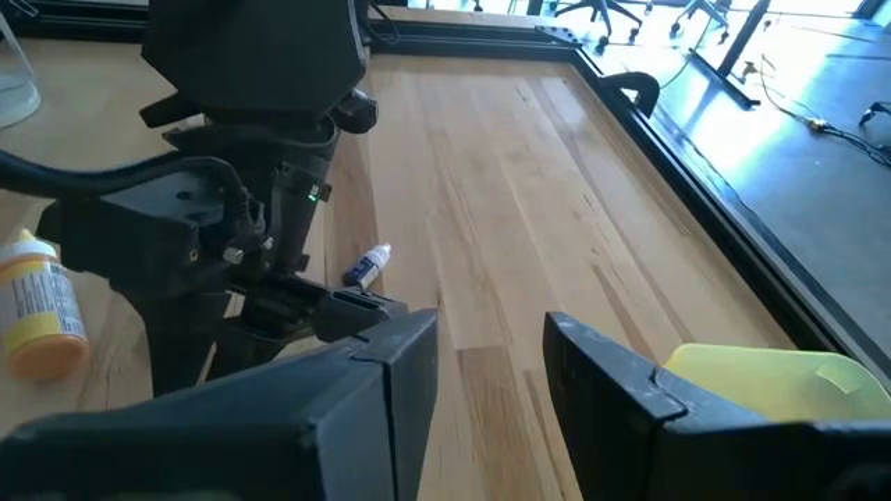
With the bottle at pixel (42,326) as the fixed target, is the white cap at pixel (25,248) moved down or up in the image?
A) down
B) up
A) down
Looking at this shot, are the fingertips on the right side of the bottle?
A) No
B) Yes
B) Yes
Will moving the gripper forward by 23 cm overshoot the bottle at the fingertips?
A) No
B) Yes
B) Yes
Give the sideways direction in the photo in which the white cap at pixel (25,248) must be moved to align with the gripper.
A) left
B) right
B) right
